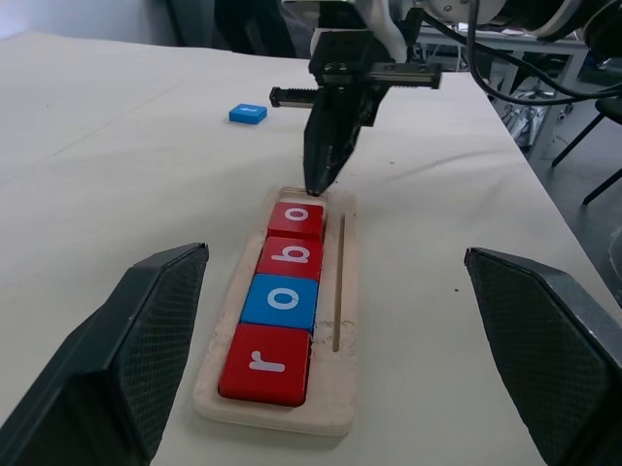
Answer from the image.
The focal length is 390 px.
pixel [551, 270] further than 7 inches from cam
True or false?
false
Of pixel [242, 259] and pixel [70, 134], is the latter farther from the camera? True or false?
true
Need to know how much deeper pixel [348, 448] is than pixel [174, 339]. Measure in inches. Roughly is fine.
roughly 2 inches
From this vantage point, how far off is pixel [349, 326], in inches? Roughly is fine.
roughly 7 inches
Length of the straight line joining pixel [348, 448] and pixel [551, 270], in inches? Roughly is fine.
roughly 4 inches
